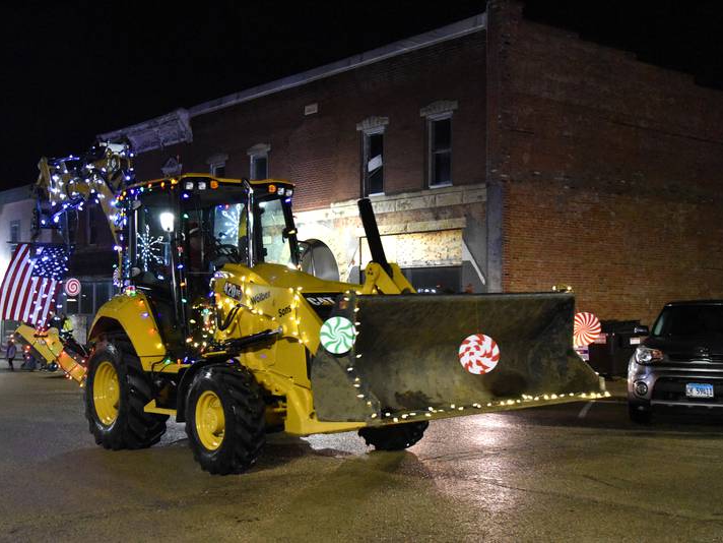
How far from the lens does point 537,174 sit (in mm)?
22203

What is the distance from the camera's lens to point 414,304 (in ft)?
28.7

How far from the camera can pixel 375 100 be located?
24.7 m

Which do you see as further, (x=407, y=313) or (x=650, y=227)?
(x=650, y=227)

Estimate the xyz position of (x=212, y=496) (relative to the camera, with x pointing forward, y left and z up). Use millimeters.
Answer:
(8108, 1373, -2076)

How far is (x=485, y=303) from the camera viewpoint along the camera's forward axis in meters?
9.23

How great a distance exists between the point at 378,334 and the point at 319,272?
1788 centimetres

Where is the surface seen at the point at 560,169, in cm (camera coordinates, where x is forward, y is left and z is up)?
(2266, -511, 263)

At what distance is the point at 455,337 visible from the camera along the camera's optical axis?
30.5 feet

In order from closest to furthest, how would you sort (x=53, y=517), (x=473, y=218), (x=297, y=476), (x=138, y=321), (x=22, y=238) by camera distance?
(x=53, y=517)
(x=297, y=476)
(x=138, y=321)
(x=473, y=218)
(x=22, y=238)

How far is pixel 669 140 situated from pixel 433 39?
7.55 m

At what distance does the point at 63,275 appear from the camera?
19.2 meters

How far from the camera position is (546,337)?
9.98 metres

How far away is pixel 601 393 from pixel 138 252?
5.92 m

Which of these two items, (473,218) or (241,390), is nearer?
(241,390)

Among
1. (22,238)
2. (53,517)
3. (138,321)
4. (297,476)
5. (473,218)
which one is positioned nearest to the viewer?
(53,517)

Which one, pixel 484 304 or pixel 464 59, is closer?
pixel 484 304

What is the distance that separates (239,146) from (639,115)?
12643 mm

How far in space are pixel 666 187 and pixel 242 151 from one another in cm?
1328

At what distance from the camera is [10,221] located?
4238cm

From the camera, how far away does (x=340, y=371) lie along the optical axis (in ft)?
26.8

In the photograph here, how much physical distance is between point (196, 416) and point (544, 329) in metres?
3.98

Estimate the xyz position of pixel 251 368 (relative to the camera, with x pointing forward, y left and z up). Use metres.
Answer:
(9.40, 1.18, -1.04)
